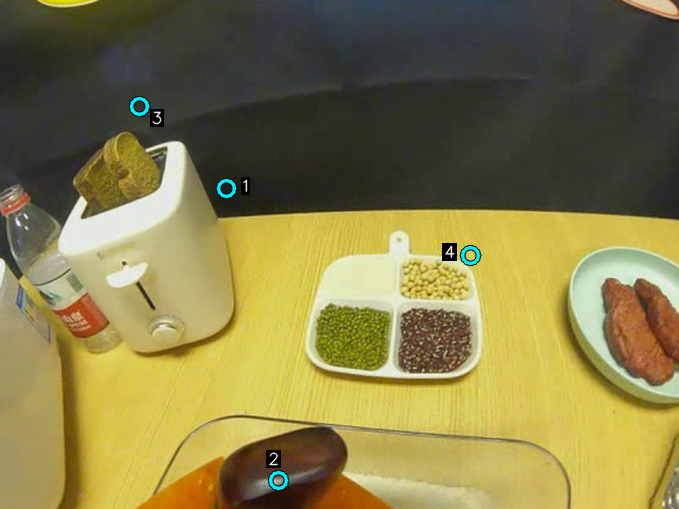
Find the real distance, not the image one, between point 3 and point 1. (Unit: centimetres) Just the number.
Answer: 20.2
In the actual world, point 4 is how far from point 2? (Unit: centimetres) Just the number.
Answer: 41.6
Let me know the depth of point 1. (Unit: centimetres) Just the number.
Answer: 59.0
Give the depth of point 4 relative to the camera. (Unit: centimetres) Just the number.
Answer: 45.2
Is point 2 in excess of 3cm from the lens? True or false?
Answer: True.
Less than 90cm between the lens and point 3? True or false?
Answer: True.
